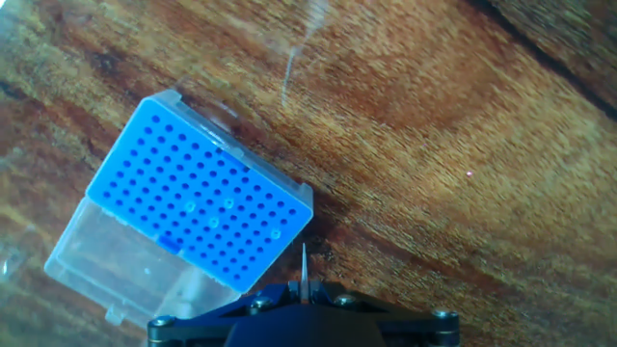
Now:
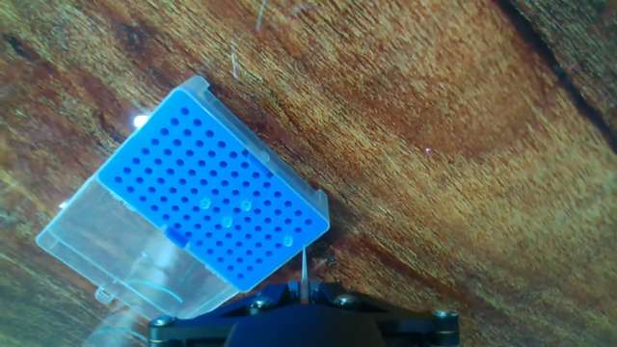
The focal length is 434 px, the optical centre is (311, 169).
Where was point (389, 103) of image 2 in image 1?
[353, 87]
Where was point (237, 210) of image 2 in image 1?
[222, 209]
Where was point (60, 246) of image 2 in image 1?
[69, 274]
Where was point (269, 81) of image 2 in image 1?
[235, 84]
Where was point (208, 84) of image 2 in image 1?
[180, 96]
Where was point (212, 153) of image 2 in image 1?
[188, 156]
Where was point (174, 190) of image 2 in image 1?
[159, 198]
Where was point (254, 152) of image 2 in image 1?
[227, 149]
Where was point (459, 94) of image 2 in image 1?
[418, 67]
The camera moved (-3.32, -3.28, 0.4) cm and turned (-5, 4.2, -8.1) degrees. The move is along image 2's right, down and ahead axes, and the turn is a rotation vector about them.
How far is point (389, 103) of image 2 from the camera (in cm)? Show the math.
In image 1: (353, 87)
Lens distortion: small
Corrected for the turn = (353, 87) rotated by (5, -4.2, 8.1) degrees = (336, 52)
Disparity in x = 336 - 389 = -53 px
Pixels from centre = 336 - 311 = 25 px
Depth = (focal length · move right - pixels from centre · move ahead) / disparity = (434 · (-3.32) - 25 · 0.4) / (-53) = (-1440.88 - 10) / (-53) = -1450.88 / (-53) = 27.4 cm
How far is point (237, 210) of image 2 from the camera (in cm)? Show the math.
In image 1: (222, 209)
Lens distortion: small
Corrected for the turn = (222, 209) rotated by (5, -4.2, 8.1) degrees = (187, 156)
Disparity in y = 156 - 210 = -54 px
Pixels from centre = 156 - 169 = -13 px
Depth = (focal length · move down - pixels from centre · move ahead) / disparity = (434 · (-3.28) - (-13) · 0.4) / (-54) = (-1423.52 - (-5.2)) / (-54) = -1418.32 / (-54) = 26.3 cm
